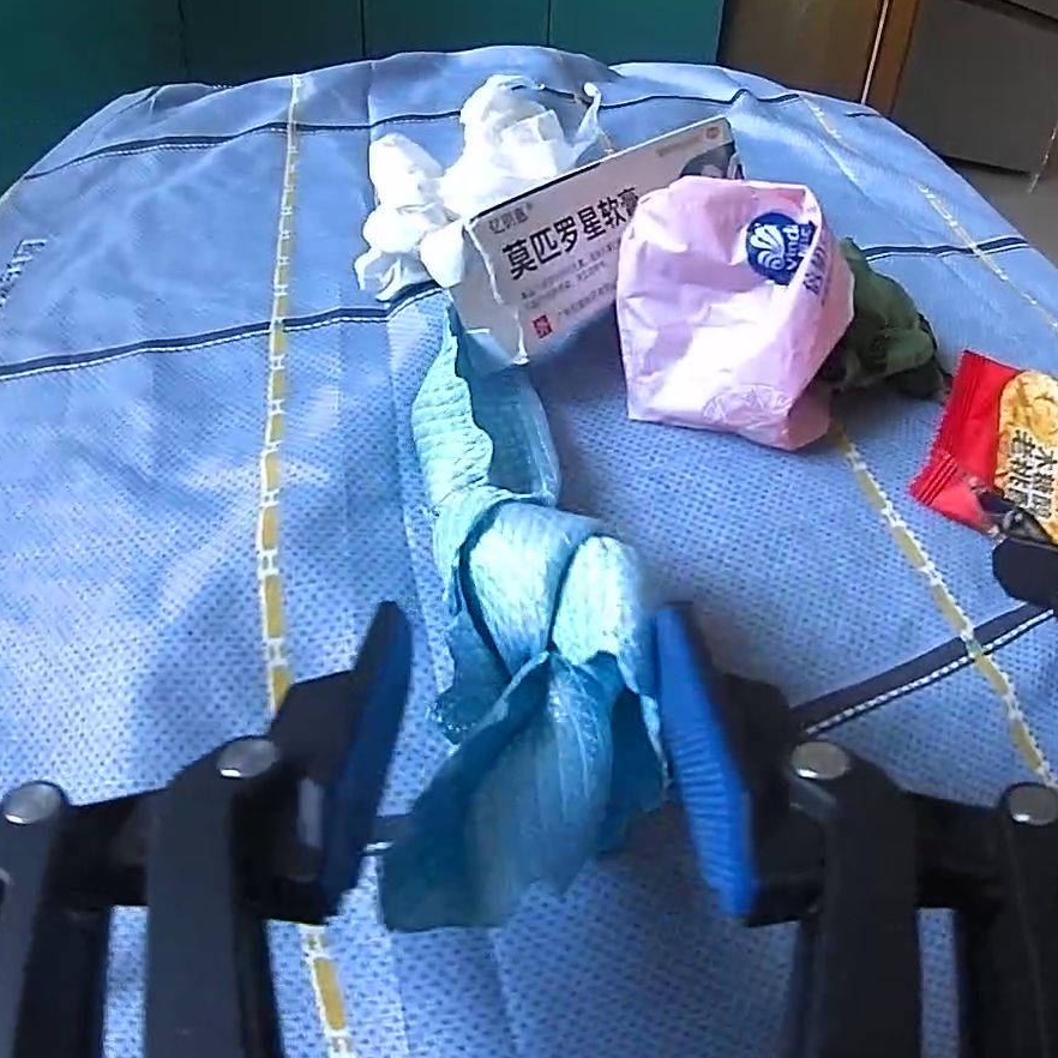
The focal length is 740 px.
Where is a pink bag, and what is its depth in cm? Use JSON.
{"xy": [735, 281], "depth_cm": 17.4}
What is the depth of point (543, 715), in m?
0.117
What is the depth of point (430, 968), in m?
0.103
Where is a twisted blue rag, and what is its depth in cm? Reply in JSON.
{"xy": [548, 714], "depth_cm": 11.6}
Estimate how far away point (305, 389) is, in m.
0.207
